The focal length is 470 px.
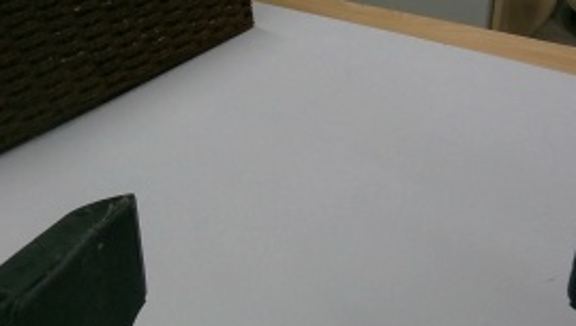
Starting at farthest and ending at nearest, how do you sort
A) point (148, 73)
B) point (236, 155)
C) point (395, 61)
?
point (148, 73), point (395, 61), point (236, 155)

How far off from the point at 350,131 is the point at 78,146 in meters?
0.23

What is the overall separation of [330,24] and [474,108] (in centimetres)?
22.7

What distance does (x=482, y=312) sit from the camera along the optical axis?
227 mm

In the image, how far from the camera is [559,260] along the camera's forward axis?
9.62 inches

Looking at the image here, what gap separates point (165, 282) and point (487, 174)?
21.7cm

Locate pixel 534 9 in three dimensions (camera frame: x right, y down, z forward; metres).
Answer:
(0.879, -0.546, 1.625)

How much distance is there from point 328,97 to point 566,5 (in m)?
1.89

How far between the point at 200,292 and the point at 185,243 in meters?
0.04

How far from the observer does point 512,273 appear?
0.796 ft

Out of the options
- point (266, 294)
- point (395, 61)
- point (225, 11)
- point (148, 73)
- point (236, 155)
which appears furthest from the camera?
point (225, 11)

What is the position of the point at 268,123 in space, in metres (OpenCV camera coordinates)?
(-0.015, -0.033, 0.392)

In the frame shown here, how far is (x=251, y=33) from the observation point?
0.55 m

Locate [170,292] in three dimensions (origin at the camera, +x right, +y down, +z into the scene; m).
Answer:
(-0.067, 0.074, 0.267)

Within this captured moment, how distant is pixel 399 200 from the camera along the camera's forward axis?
29.8 cm

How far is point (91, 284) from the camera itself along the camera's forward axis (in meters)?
0.07

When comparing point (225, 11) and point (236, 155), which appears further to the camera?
point (225, 11)

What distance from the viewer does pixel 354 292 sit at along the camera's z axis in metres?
0.25

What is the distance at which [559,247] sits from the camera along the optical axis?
0.25 meters

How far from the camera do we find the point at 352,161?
0.34 metres

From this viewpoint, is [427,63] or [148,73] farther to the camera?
[148,73]

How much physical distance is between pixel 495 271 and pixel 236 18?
39.8cm

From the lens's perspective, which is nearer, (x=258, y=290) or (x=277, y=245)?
(x=258, y=290)
